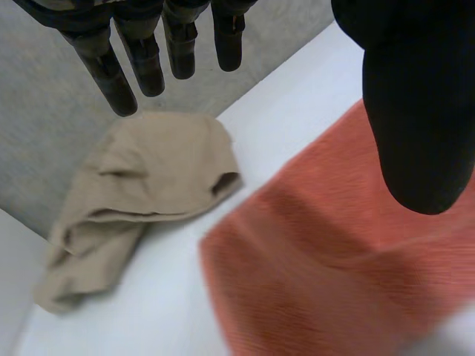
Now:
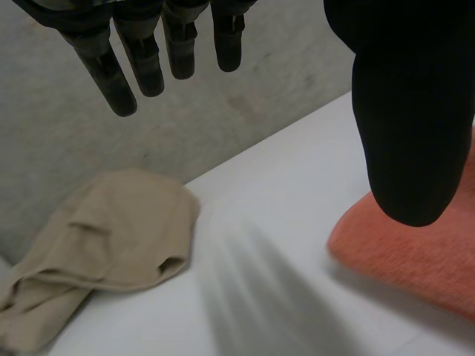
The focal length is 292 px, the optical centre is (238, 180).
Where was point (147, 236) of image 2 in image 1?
[185, 170]
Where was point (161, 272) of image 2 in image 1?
[214, 195]
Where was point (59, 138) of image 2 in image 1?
[63, 95]
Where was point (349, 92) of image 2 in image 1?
hidden
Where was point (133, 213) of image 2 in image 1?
[165, 151]
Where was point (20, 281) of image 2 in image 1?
[70, 230]
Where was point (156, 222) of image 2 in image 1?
[192, 155]
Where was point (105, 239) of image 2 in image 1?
[142, 180]
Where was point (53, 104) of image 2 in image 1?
[48, 57]
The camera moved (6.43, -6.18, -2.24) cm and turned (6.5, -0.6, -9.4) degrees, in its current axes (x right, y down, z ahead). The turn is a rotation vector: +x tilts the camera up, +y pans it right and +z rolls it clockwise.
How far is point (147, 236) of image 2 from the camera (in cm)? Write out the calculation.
In image 1: (185, 170)
Lens distortion: small
Corrected for the turn = (185, 170) rotated by (-6.5, 0.6, 9.4) degrees = (188, 195)
Shift in x = 188 − 147 = 41 px
Pixels from centre = 188 − 238 = -50 px
Depth = (focal length × move right − pixels from centre × move ahead) / shift = (292 × 6.43 − (-50) × (-2.24)) / 41 = (1877.56 − 112) / 41 = 1765.56 / 41 = 43.1 cm
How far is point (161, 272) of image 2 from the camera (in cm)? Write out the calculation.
In image 1: (214, 195)
Lens distortion: small
Corrected for the turn = (214, 195) rotated by (-6.5, 0.6, 9.4) degrees = (212, 224)
Shift in x = 212 − 161 = 51 px
Pixels from centre = 212 − 238 = -26 px
Depth = (focal length × move right − pixels from centre × move ahead) / shift = (292 × 6.43 − (-26) × (-2.24)) / 51 = (1877.56 − 58.24) / 51 = 1819.32 / 51 = 35.7 cm
